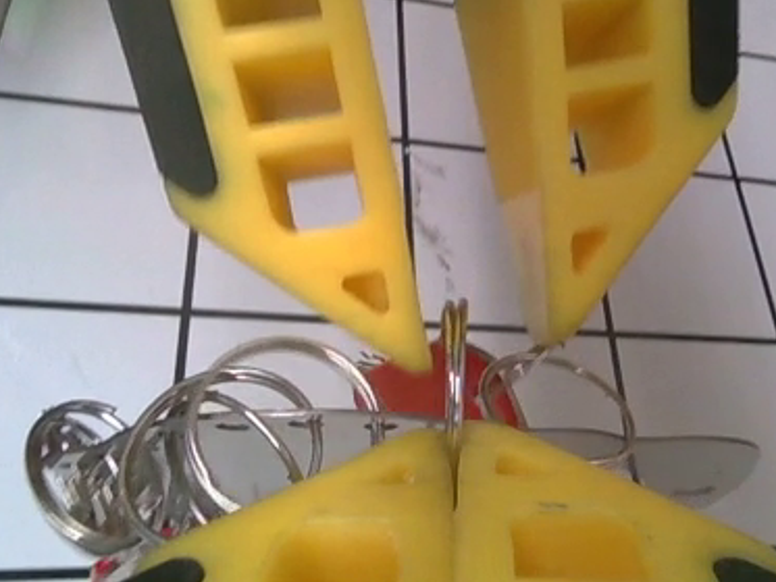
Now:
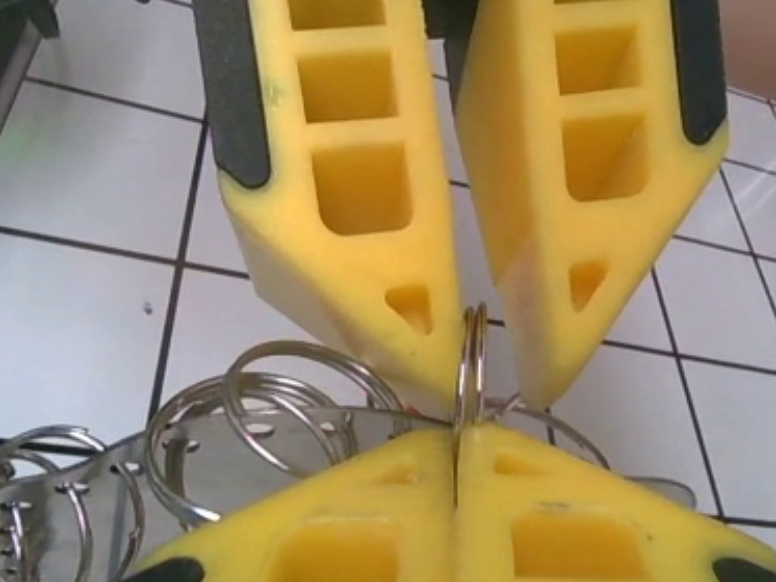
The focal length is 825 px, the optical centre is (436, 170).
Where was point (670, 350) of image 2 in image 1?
[730, 174]
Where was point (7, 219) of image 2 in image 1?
[27, 85]
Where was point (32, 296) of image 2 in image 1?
[61, 161]
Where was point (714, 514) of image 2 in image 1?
[773, 337]
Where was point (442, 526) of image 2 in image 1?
on the gripper
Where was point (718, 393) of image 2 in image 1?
out of view
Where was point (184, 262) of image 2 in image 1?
hidden
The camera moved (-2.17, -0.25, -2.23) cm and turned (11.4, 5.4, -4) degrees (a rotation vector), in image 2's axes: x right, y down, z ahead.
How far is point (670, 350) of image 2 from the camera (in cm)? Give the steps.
Match in image 1: (730, 174)
Lens distortion: small
With the camera's turn undone = (730, 174) rotated by (-11.4, -5.4, 4) degrees = (644, 356)
Parallax in x = 644 - 670 = -26 px
Pixels from centre = 644 - 436 = 208 px
Depth = (focal length * move right - pixels from centre * move ahead) / parallax = (825 * (-2.17) - 208 * (-2.23)) / (-26) = (-1790.25 - (-463.84)) / (-26) = -1326.41 / (-26) = 51.0 cm
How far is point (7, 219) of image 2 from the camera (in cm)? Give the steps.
Match in image 1: (27, 85)
Lens distortion: small
With the camera's turn undone = (27, 85) rotated by (-11.4, -5.4, 4) degrees = (-71, 217)
Parallax in x = -71 - 7 = -78 px
Pixels from centre = -71 - 436 = -507 px
Depth = (focal length * move right - pixels from centre * move ahead) / parallax = (825 * (-2.17) - (-507) * (-2.23)) / (-78) = (-1790.25 - 1130.61) / (-78) = -2920.86 / (-78) = 37.4 cm
